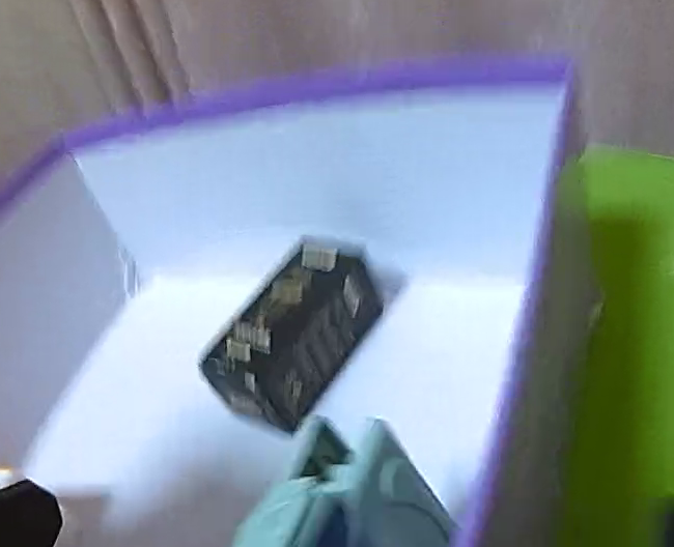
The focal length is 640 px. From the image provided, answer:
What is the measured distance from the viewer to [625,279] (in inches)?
9.72

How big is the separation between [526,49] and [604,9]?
92 millimetres

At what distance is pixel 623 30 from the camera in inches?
19.17

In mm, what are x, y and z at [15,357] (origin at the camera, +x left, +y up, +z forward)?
(184, -40, 326)

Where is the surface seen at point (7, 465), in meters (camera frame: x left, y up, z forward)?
(0.190, -0.096, 0.313)

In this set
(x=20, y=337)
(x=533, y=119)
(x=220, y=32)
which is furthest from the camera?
(x=220, y=32)

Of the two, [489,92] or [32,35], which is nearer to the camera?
[489,92]

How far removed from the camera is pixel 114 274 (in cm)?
37.9

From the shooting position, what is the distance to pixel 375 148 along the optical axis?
0.933 feet

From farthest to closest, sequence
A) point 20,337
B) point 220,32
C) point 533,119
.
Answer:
1. point 220,32
2. point 20,337
3. point 533,119

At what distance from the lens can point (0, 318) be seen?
0.321 meters

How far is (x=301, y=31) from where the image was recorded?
0.695m

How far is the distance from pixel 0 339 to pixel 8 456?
63 millimetres

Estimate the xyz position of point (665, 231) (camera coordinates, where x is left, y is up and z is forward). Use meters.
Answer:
(-0.146, 0.022, 0.262)

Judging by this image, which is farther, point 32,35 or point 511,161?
point 32,35

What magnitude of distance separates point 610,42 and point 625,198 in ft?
0.942

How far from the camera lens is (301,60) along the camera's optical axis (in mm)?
722

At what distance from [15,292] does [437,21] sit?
466 millimetres

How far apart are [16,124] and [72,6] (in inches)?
7.49

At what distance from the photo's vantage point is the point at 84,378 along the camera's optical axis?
34.8 centimetres

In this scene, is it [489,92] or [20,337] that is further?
[20,337]

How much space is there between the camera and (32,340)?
336mm

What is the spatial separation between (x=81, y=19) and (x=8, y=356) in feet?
2.089
